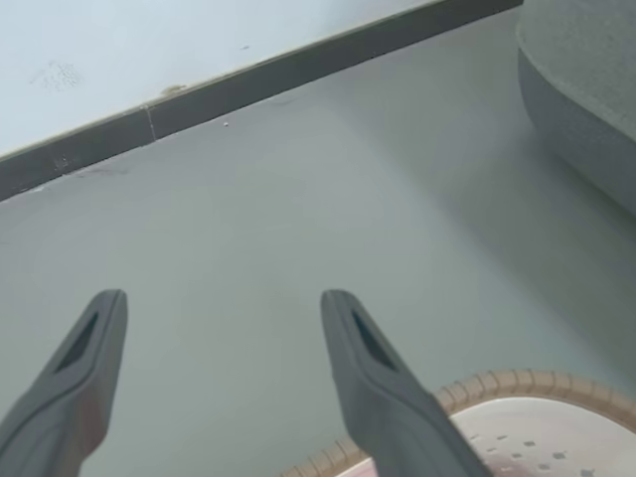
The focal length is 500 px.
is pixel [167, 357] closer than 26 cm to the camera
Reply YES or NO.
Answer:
NO
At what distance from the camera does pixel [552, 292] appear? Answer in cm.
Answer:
44.6
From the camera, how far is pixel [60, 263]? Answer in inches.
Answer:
17.2
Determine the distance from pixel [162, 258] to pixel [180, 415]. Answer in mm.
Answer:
149
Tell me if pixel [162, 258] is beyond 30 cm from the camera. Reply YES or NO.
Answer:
YES
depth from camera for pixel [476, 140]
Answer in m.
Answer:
0.557
